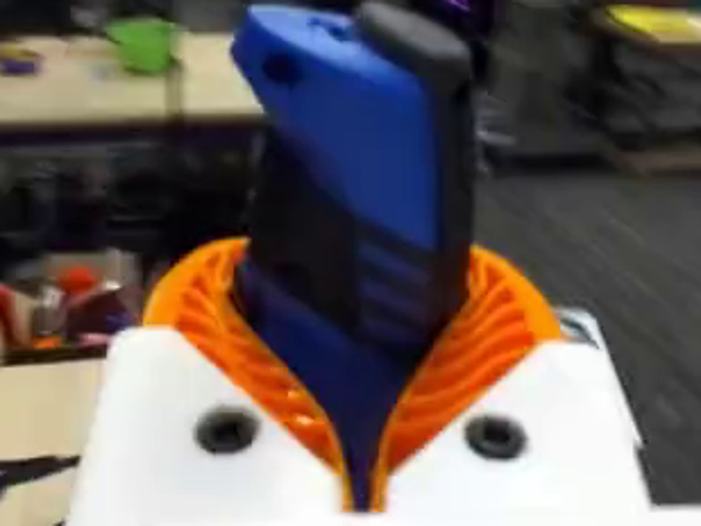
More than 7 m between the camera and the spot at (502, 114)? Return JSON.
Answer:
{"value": false}
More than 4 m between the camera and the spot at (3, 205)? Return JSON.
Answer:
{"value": false}
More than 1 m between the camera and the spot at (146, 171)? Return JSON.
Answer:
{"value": true}
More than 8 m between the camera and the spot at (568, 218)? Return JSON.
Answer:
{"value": false}
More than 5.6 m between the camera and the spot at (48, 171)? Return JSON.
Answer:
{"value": false}
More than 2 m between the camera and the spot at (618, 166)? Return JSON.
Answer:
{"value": true}
